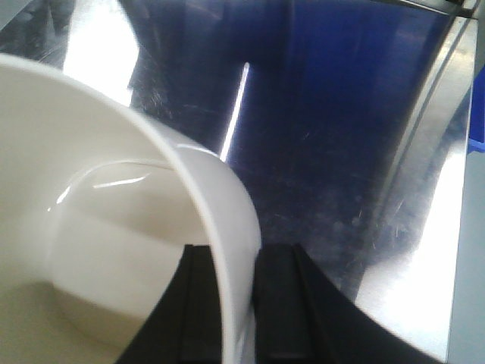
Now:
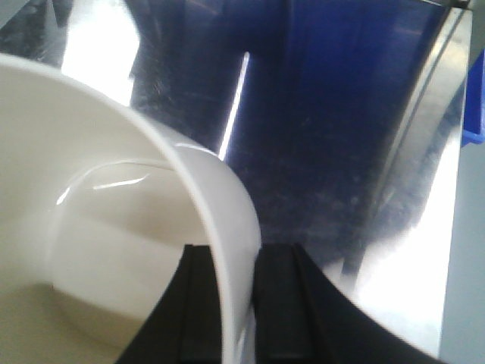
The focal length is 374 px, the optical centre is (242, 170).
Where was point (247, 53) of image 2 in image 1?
[247, 63]
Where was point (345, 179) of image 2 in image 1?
[346, 198]
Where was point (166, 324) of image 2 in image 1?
on the gripper
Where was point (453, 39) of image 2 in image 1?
[457, 50]
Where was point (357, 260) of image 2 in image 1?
[358, 286]
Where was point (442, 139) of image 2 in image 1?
[446, 156]
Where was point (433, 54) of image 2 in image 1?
[436, 66]
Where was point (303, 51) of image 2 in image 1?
[304, 62]
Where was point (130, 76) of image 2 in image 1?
[129, 88]
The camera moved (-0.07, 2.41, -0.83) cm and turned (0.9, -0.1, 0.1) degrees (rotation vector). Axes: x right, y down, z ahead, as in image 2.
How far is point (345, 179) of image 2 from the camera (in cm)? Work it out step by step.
In image 1: (346, 198)
Lens distortion: small
With the camera's turn undone = (346, 198) rotated by (-0.9, 0.1, -0.1) degrees = (347, 204)
Disparity in y = 204 - 179 = 25 px
Pixels from centre = 204 - 170 = 34 px
Depth = (focal length * move down - pixels from centre * move ahead) / disparity = (374 * 2.41 - 34 * (-0.83)) / 25 = (901.34 - (-28.22)) / 25 = 929.56 / 25 = 37.2 cm
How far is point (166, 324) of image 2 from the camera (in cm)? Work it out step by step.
In image 1: it moves with the camera, so can't triangulate
Depth by eye ~ 7.6 cm
